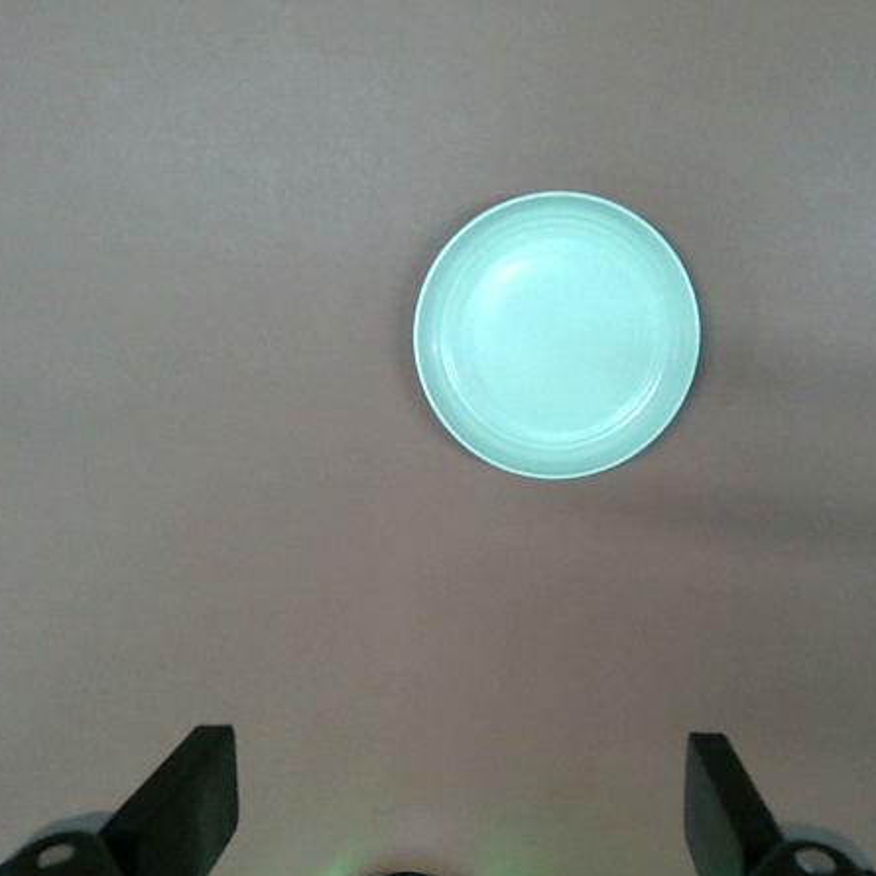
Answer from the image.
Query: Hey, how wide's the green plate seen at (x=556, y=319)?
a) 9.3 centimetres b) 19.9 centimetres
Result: b) 19.9 centimetres
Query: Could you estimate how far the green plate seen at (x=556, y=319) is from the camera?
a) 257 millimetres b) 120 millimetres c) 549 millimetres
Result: c) 549 millimetres
